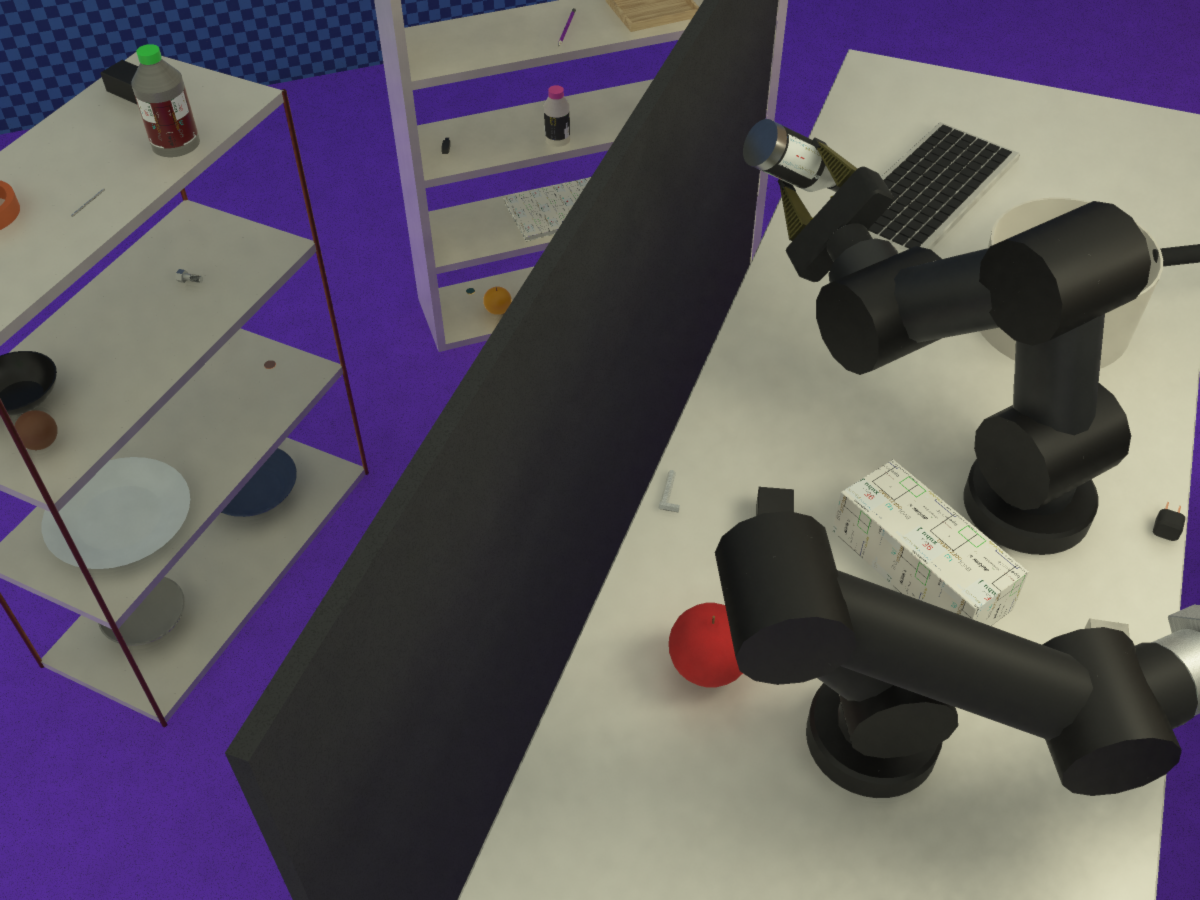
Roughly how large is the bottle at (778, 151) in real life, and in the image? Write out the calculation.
Physical size ≈ 11.3 cm
Opposite edges: (747, 136), (831, 177)
Size in the image = √((831 - 747)² + (177 - 136)²) = 93 px
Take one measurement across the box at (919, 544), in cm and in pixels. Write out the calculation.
Physical size ≈ 19.9 cm
Opposite edges: (850, 487), (1004, 615)
Size in the image = √((1004 - 850)² + (615 - 487)²) = 200 px
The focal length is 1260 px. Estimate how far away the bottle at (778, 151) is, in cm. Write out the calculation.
Depth = focal length · physical size / size in the image = 1260 · 11.3 / 93 = 153.1 cm
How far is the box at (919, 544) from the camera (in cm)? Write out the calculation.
Depth = focal length · physical size / size in the image = 1260 · 19.9 / 200 = 125.4 cm
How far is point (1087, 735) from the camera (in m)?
0.982
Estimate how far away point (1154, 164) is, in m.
1.812
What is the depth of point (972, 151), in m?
1.807
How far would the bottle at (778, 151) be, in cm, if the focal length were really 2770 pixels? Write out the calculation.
Depth = focal length · physical size / size in the image = 2770 · 11.3 / 93 = 336.6 cm
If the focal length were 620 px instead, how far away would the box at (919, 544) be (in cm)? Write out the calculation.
Depth = focal length · physical size / size in the image = 620 · 19.9 / 200 = 61.7 cm
